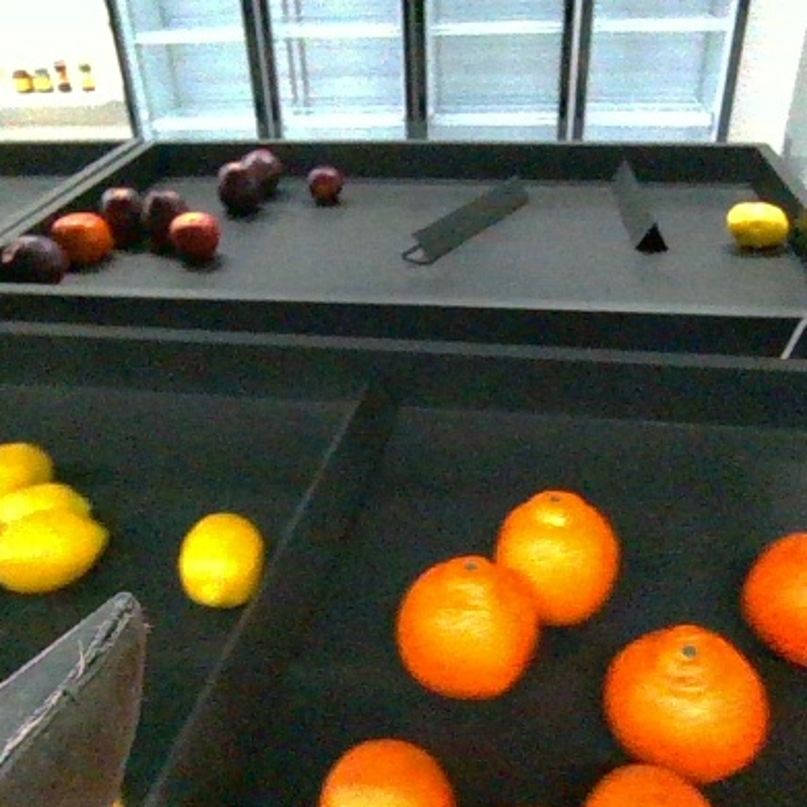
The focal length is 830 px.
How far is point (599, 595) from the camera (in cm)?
60.3
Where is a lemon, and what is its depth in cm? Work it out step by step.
Location: (221, 558)
Edges: (221, 512), (221, 607)
Size in pixels = 607 − 512 = 95 px
Real size ≈ 7.8 cm
Distance = focal length × real size / size in pixels = 830 × 7.8 / 95 = 68.1 cm
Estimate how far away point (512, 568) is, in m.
0.60
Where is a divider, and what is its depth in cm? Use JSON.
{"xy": [294, 558], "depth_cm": 63.9}
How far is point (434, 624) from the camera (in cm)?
54.0
